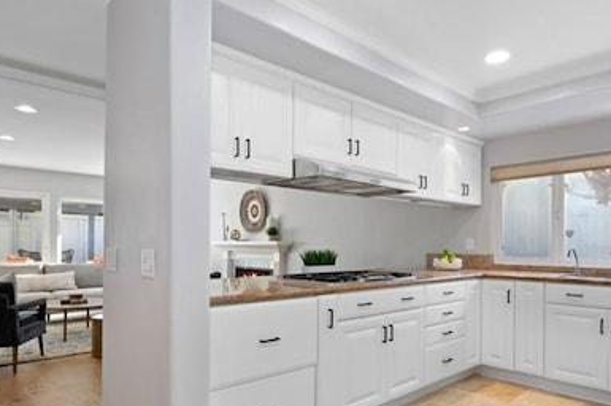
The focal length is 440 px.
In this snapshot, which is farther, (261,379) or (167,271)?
(261,379)

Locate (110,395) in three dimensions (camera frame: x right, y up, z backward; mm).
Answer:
(-974, -969, -2142)

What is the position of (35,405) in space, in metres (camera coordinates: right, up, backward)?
(-1.92, -1.45, -3.07)

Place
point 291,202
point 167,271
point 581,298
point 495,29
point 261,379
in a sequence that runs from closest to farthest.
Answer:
1. point 167,271
2. point 261,379
3. point 495,29
4. point 581,298
5. point 291,202

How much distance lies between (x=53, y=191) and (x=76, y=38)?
5712mm

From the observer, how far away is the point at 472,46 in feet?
9.15

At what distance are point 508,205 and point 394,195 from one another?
1392mm

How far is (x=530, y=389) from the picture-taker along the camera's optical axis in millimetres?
3316

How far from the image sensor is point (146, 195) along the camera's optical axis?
1939mm

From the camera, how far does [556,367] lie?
3177mm

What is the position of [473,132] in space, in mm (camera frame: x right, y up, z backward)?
(1533, 625, -4031)

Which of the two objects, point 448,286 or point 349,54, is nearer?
point 349,54

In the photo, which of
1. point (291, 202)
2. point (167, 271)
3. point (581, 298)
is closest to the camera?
point (167, 271)

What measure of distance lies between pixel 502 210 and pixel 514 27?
7.00ft

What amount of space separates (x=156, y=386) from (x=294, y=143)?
1542 mm

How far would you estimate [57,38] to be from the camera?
274 centimetres

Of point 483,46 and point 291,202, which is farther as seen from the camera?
point 291,202

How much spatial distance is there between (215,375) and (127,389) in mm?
429

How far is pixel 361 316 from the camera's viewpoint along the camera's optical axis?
2.59 metres

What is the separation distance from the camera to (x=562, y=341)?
10.4 ft

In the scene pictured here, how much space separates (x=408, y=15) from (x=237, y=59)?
37.1 inches

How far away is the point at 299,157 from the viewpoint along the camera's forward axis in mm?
2705

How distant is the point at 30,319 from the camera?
14.2ft
